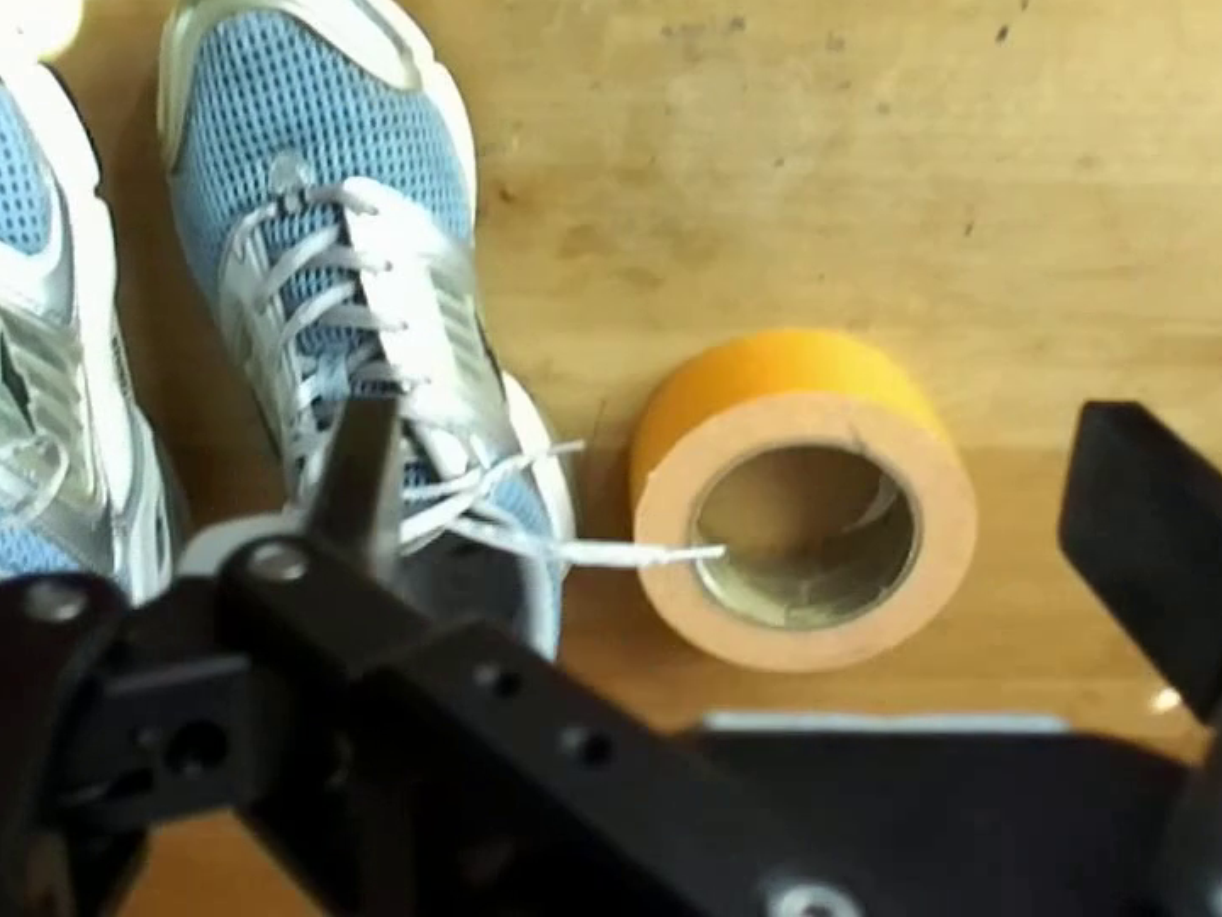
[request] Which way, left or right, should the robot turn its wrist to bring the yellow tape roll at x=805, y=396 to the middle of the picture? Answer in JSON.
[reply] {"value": "right"}
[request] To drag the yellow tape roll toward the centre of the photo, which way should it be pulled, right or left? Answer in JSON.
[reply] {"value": "left"}
